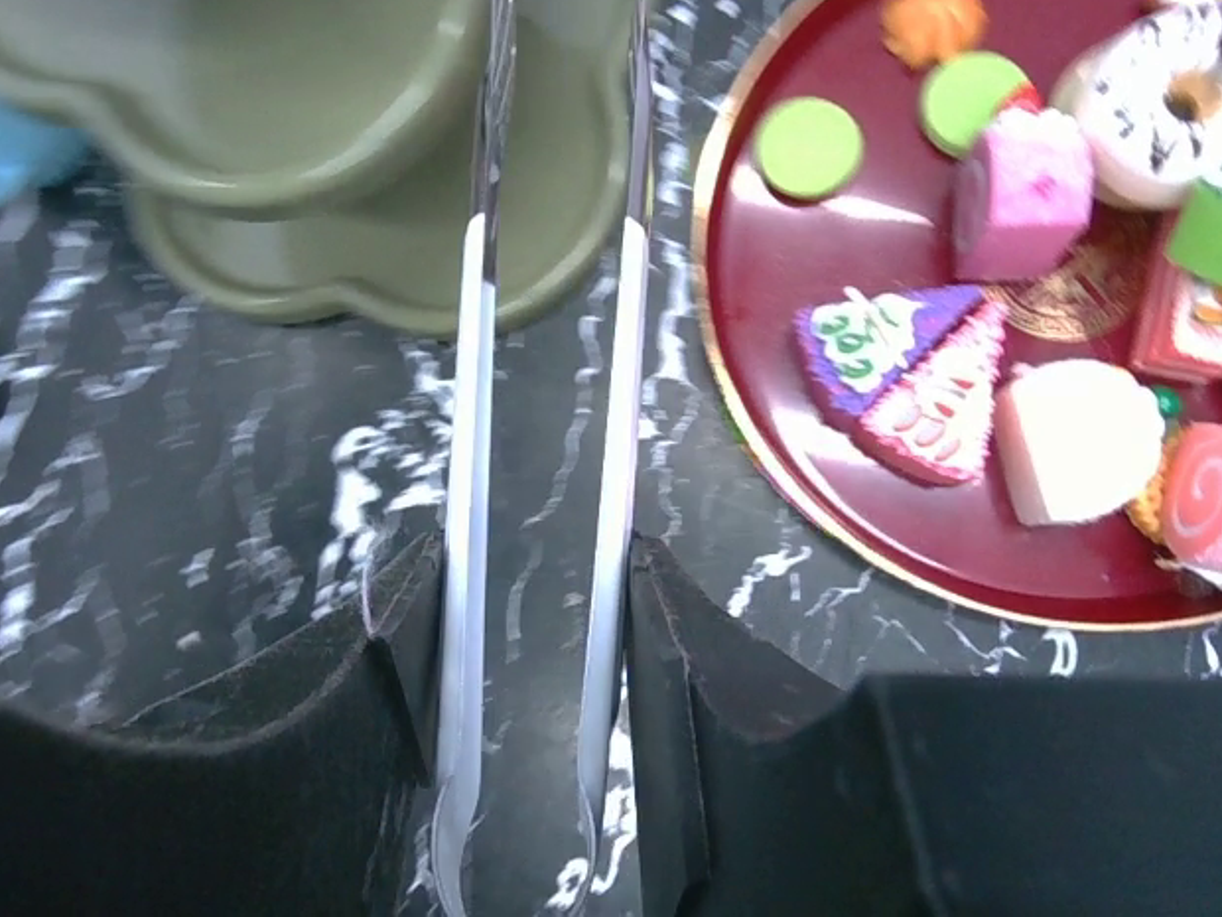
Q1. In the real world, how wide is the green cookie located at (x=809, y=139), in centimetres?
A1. 4.6

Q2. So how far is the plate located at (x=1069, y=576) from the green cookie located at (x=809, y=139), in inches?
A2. 8.3

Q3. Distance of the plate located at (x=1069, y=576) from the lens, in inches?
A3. 13.4

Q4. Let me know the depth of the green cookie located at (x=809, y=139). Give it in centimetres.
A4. 37.0

